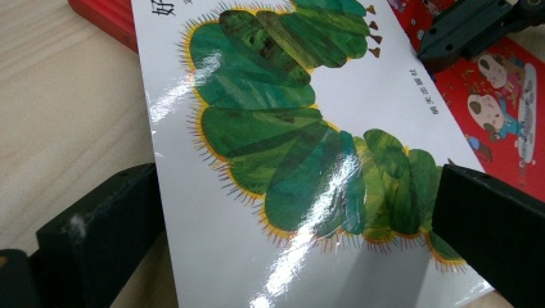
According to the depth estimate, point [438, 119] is 11.7 cm from the camera.
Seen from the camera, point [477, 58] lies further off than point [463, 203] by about 10.1 cm.
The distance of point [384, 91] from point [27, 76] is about 13.9 cm.
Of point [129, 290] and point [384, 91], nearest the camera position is point [129, 290].
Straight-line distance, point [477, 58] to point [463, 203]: 14.8 cm.
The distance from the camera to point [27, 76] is 10.4 cm.
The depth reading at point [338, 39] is 12.1 cm.
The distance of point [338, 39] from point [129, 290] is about 12.4 cm.
